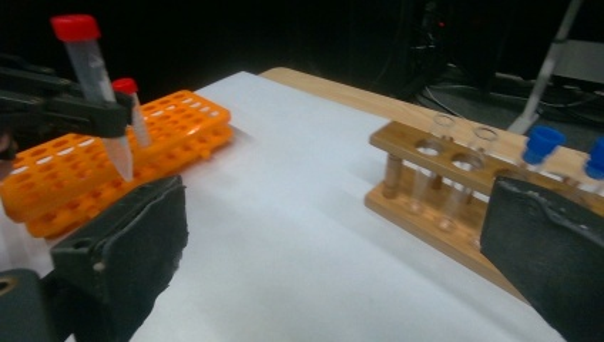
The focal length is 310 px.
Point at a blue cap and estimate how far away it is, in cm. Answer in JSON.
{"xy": [546, 138], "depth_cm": 18.2}
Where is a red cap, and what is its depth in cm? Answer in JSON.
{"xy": [74, 26], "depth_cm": 17.6}
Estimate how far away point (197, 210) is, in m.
0.331
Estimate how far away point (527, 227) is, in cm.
7.3
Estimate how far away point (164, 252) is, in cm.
7.7
